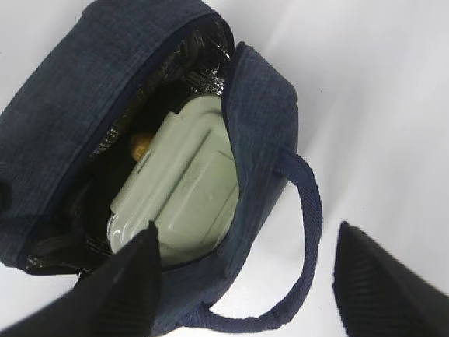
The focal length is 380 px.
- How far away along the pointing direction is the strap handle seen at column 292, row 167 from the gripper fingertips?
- 14 cm
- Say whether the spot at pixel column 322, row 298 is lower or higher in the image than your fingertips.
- lower
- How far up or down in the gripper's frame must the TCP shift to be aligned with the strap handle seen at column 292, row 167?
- 3 cm down
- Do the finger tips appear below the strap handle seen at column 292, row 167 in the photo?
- yes
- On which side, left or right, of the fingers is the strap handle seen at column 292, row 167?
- right
